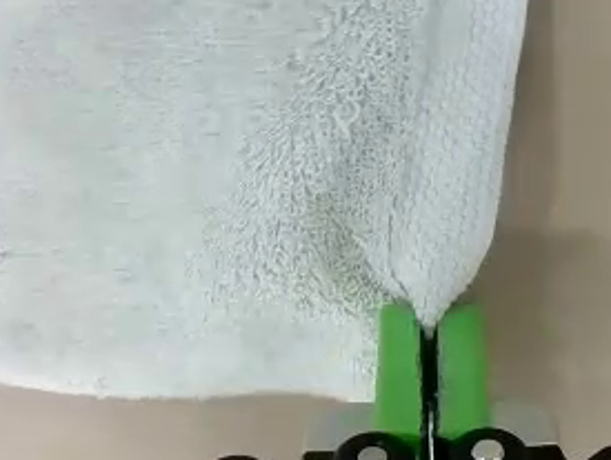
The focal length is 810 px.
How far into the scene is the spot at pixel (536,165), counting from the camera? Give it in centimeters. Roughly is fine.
15
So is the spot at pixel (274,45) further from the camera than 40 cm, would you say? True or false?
False
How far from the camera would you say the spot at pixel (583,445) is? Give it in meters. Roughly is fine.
0.18
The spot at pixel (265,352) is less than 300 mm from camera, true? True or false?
True
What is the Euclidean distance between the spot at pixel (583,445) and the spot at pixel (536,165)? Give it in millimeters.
73
